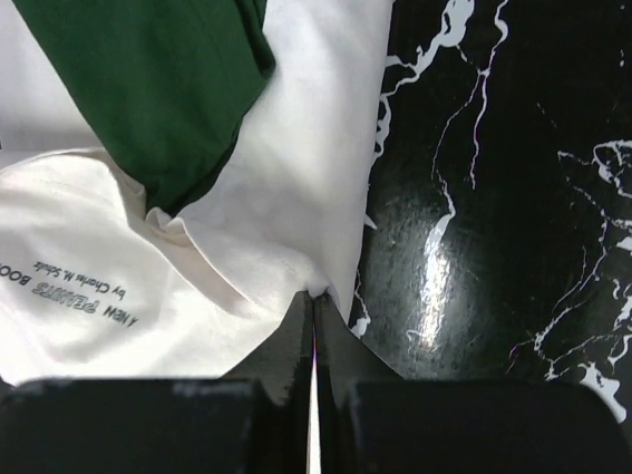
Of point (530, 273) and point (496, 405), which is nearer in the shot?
point (496, 405)

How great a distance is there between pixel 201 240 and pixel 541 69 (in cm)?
15.2

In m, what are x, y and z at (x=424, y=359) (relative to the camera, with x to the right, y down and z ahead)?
(0.059, 0.067, 0.235)

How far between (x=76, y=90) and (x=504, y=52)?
0.646 ft

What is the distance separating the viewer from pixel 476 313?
216 mm

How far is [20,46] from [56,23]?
5.3 cm

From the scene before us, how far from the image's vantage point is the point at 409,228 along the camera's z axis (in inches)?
8.32

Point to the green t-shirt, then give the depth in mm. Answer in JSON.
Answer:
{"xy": [137, 71], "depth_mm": 202}

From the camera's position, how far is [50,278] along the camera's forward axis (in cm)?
21.2

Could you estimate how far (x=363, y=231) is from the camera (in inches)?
8.63

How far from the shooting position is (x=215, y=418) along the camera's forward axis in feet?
0.106

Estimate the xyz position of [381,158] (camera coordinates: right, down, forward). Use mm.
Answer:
(31, -36, 204)

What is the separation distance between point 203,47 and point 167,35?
0.019 metres

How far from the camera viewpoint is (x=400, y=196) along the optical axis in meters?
0.207

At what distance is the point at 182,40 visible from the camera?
0.192m

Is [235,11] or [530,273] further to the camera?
[530,273]

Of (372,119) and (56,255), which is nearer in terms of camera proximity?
(372,119)

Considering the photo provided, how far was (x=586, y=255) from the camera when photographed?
7.51 inches
